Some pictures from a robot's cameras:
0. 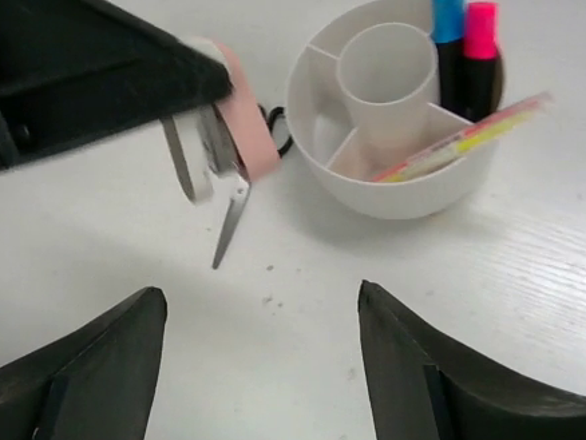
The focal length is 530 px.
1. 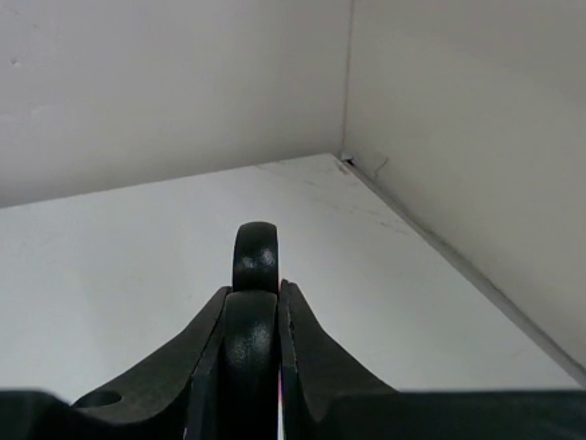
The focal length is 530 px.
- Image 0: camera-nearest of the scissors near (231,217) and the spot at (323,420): spot at (323,420)
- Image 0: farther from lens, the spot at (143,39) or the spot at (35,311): spot at (35,311)
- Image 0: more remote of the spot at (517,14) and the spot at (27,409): spot at (517,14)
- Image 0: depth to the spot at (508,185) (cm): 40.8
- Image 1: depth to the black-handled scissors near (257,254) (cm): 12.4
